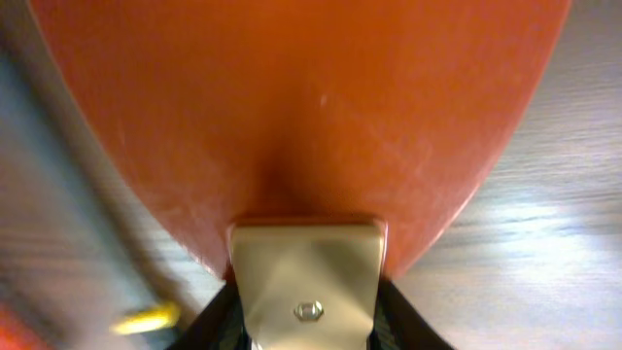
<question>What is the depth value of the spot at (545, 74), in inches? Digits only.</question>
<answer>4.5</answer>
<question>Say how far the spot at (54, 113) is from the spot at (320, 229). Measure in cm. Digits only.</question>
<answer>13.5</answer>
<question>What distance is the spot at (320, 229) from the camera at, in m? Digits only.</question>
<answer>0.075</answer>
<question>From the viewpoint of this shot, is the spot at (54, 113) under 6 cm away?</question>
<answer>No.</answer>
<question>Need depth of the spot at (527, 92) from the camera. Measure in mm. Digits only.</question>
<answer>117</answer>
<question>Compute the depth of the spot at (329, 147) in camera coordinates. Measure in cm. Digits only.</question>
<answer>11.8</answer>
